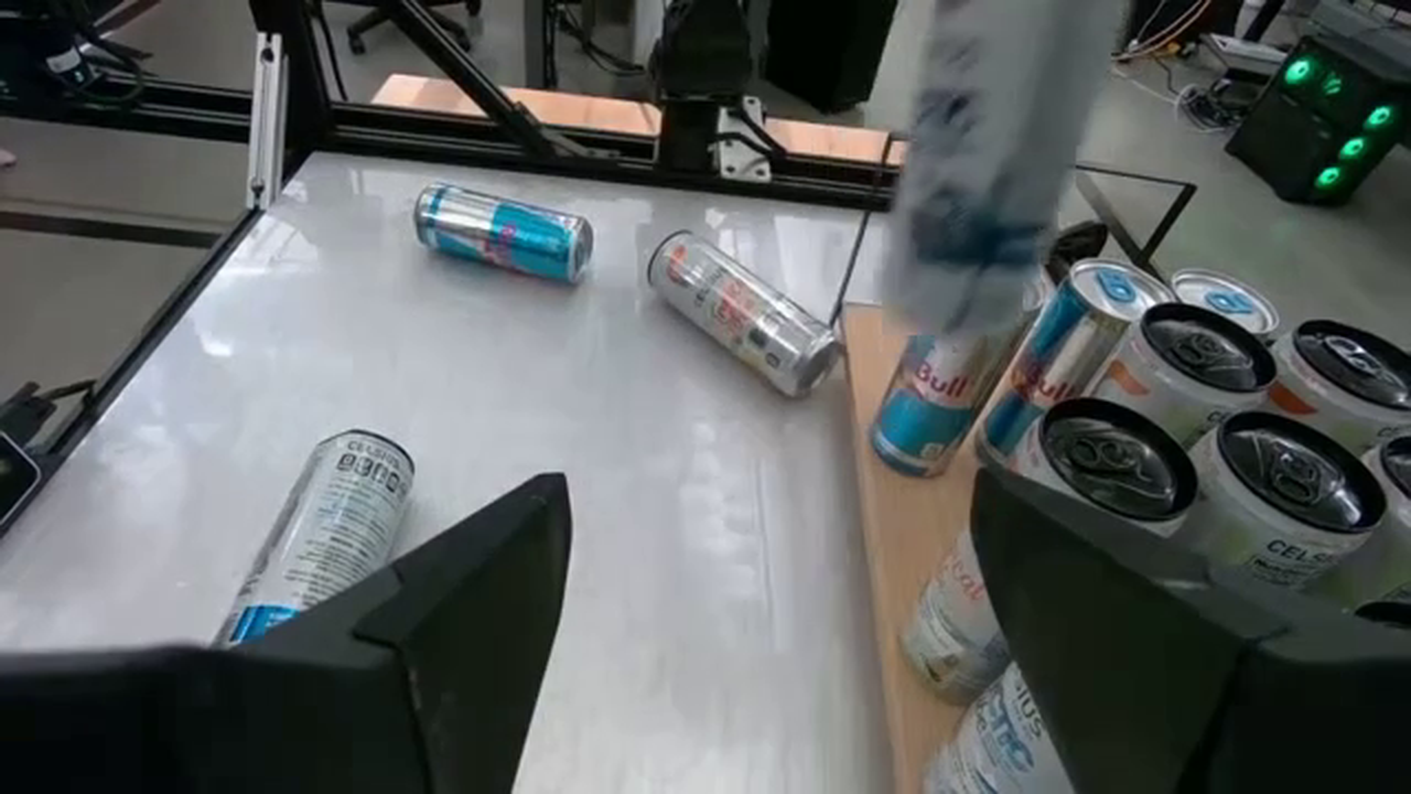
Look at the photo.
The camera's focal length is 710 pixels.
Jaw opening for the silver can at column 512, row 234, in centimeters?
Approximately 5.2 cm.
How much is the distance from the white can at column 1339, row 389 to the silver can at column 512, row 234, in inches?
Approximately 19.8 in.
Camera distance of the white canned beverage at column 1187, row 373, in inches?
Around 11.2 in.
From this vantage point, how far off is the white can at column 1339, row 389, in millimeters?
The camera is 288 mm from the white can at column 1339, row 389.
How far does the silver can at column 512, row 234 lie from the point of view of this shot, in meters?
It's roughly 0.556 m from the lens.
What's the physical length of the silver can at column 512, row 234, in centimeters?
Around 14.2 cm long.
